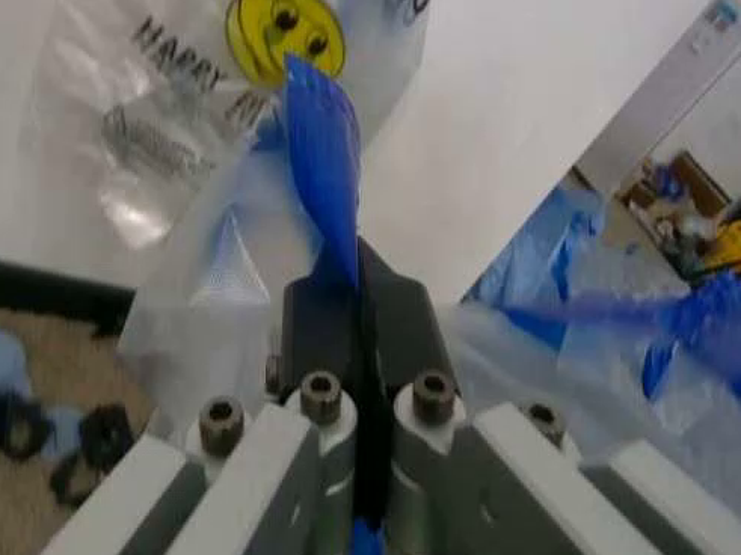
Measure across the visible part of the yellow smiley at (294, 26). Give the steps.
Actual size ≈ 8.9 cm
Edge pixels: (227, 39), (335, 19)
Size in the image = √((335 - 227)² + (39 - 19)²) = 110 px
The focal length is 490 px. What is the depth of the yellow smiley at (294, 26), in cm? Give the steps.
Depth = focal length · actual size / size in the image = 490 · 8.9 / 110 = 39.6 cm
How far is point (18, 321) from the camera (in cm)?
53.2
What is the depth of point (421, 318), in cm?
10.5
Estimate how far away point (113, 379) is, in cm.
57.3
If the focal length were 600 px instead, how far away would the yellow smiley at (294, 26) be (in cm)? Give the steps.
Depth = focal length · actual size / size in the image = 600 · 8.9 / 110 = 48.5 cm
